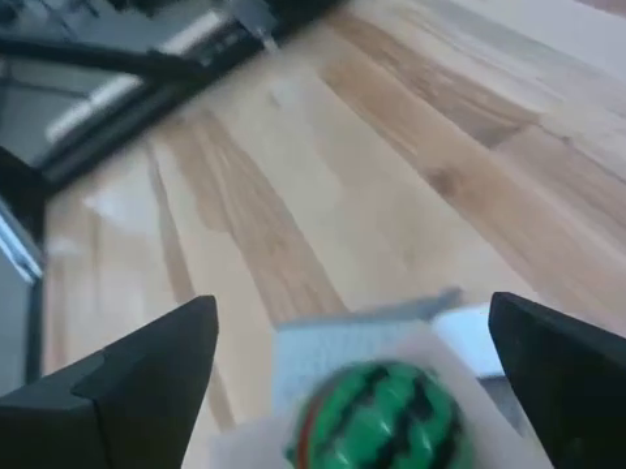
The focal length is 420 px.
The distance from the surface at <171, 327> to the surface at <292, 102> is 13 in.
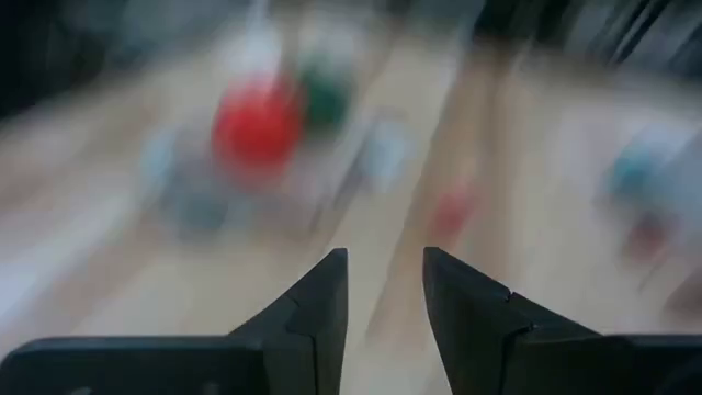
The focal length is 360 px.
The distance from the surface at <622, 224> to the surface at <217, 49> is 18 in.
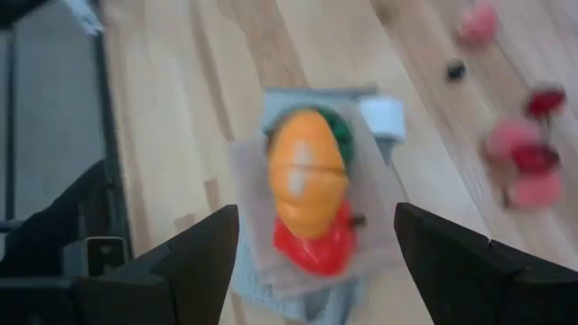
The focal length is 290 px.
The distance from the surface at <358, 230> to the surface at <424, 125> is 4 in.
